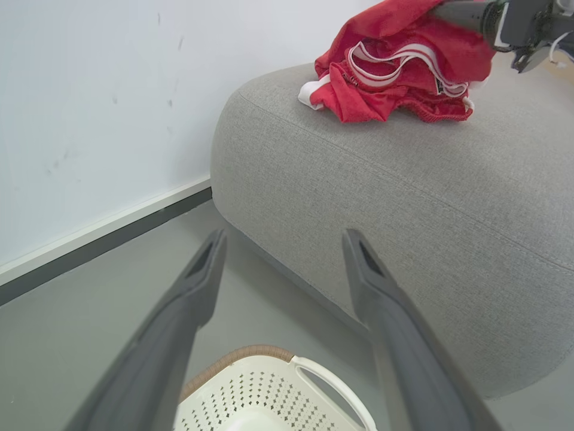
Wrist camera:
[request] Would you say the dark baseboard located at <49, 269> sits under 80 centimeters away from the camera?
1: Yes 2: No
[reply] 1
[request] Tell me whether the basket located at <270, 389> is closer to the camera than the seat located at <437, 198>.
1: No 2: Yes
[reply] 1
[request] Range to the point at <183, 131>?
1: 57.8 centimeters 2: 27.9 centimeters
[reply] 1
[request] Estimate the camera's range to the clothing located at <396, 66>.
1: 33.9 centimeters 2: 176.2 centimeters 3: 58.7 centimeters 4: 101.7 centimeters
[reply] 1
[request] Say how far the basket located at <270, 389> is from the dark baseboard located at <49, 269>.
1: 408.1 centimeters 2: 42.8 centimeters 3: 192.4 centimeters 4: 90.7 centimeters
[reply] 2
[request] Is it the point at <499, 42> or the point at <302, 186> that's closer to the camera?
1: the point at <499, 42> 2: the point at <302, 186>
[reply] 1
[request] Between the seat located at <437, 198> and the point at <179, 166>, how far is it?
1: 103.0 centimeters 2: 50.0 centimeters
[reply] 2
